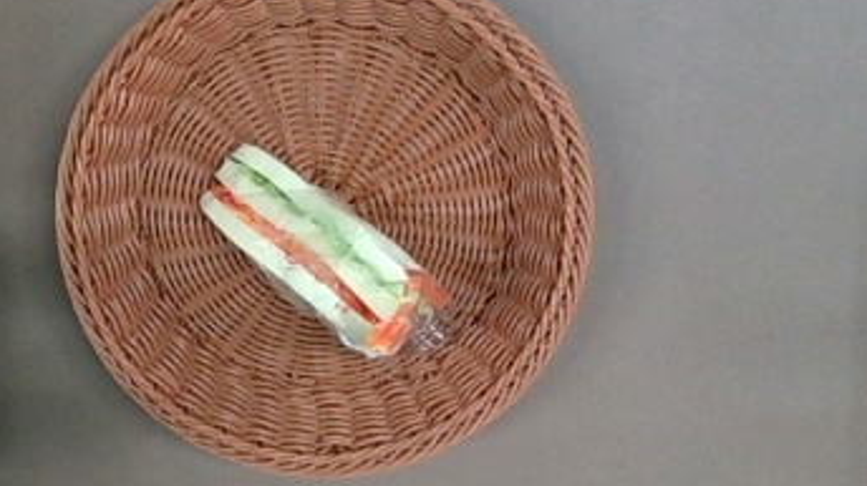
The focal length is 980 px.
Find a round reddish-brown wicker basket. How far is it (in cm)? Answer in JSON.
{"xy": [356, 64], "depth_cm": 55.2}
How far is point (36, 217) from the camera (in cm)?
59.3
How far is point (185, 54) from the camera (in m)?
0.537
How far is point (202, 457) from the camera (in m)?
0.629
